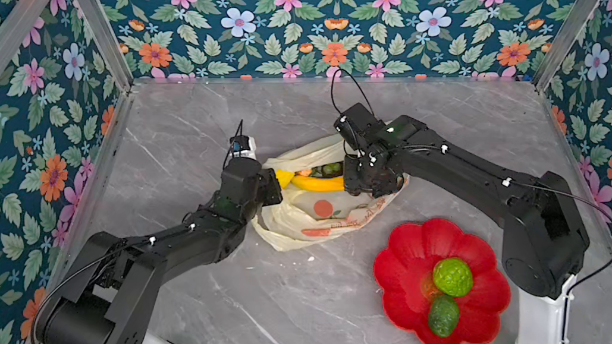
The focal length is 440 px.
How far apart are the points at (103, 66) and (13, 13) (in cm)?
37.4
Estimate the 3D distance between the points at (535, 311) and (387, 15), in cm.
75.0
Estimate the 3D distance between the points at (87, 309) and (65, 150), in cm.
65.8
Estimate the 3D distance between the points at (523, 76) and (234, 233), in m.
0.98
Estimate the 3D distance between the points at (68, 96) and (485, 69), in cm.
109.3
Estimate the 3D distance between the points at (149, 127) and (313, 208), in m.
0.49
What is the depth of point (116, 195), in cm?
101.1
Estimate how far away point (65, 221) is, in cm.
99.8
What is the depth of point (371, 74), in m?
1.25
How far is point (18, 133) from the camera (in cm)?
84.6
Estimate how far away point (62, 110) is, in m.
0.99
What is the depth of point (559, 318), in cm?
57.8
